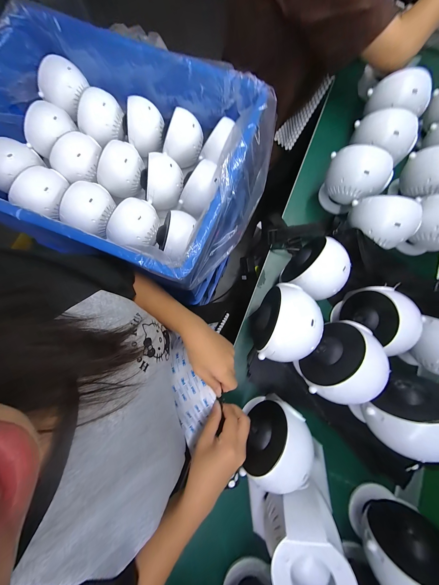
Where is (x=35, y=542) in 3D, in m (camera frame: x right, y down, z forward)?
(-0.136, 0.185, 0.153)

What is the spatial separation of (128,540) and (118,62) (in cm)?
78.2

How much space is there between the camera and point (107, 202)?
414 mm

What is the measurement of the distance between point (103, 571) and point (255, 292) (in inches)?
15.64

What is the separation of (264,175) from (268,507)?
56.3 cm

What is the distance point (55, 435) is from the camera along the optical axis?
0.18m

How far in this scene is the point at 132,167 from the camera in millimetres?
428

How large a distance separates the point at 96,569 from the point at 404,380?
402 mm

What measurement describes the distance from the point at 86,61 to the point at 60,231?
41.7cm

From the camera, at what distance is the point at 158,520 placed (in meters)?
0.25

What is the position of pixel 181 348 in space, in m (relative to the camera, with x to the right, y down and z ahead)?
(-0.074, 0.110, 0.403)

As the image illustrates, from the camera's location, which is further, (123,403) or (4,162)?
(4,162)

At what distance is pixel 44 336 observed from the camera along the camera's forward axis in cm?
18.2

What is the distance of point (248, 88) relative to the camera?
0.39m

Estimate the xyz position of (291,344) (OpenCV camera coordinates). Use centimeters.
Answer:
(9.7, 6.9, 27.7)

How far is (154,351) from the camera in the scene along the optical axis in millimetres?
299

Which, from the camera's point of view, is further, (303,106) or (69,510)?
(303,106)

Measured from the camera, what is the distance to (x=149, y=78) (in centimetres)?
41.3

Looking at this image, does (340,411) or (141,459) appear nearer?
(141,459)

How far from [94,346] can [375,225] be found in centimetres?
45.8

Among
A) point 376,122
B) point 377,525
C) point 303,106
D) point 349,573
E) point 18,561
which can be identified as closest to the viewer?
point 18,561

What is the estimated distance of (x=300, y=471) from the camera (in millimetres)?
263

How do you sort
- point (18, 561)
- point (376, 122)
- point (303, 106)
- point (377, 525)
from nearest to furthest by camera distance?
point (18, 561) → point (377, 525) → point (376, 122) → point (303, 106)
